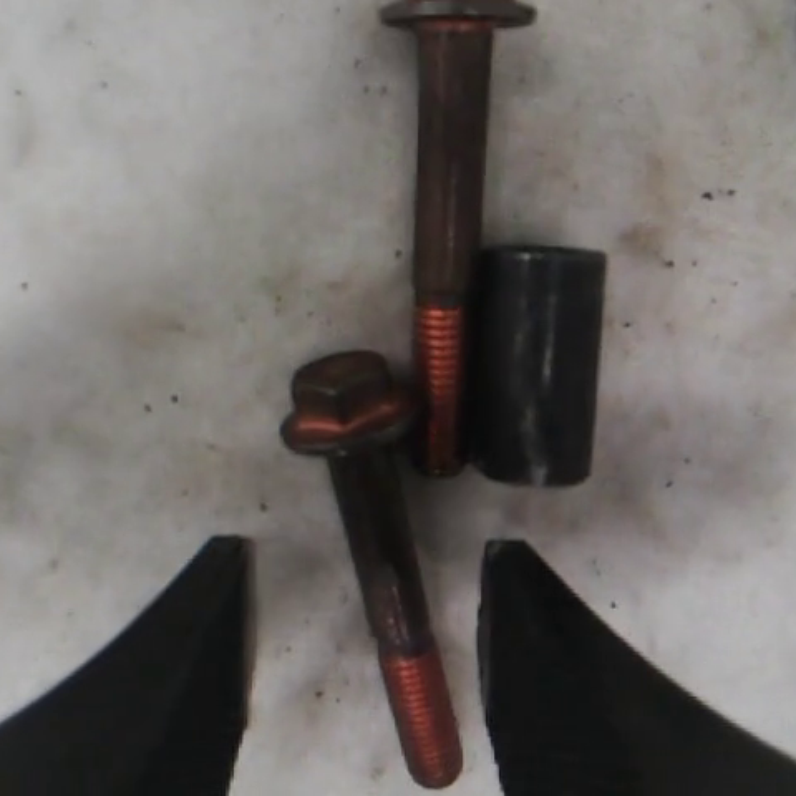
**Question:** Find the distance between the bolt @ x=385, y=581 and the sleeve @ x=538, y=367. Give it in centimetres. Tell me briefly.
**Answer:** Best guess: 4.0 cm.

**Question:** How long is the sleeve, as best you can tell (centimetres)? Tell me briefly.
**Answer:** 3.4 cm, roughly.

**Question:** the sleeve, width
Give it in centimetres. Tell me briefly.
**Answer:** 1.8 cm wide.

